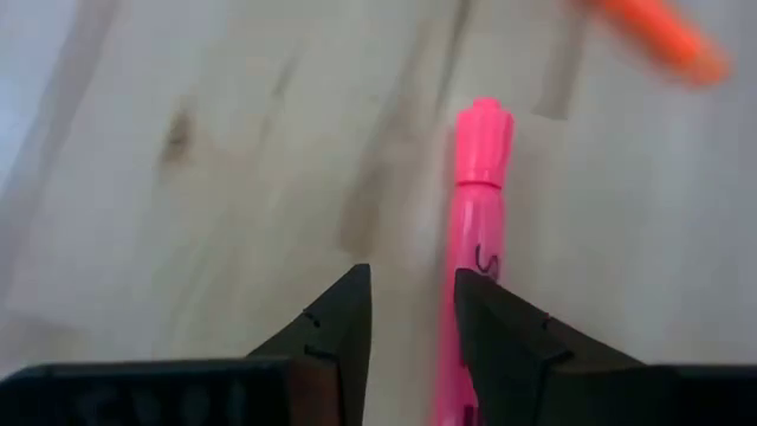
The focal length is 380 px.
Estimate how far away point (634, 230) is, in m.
0.135
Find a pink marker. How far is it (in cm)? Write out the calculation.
Location: (485, 120)
Edges: (446, 260), (500, 265)
Size in pixels = sqrt((500 - 446)^2 + (265 - 260)^2) = 54 px
Real size ≈ 1.7 cm
Distance = focal length * real size / size in pixels = 380 * 1.7 / 54 = 12.0 cm
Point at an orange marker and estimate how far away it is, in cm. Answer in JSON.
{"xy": [651, 18], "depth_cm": 13.4}
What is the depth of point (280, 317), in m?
0.127
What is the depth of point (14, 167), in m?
0.128
